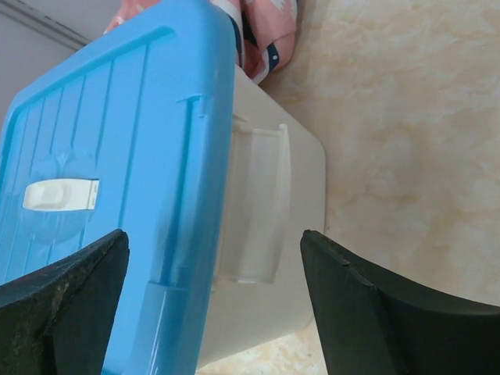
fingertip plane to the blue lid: 8.9 cm
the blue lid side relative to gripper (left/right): Left
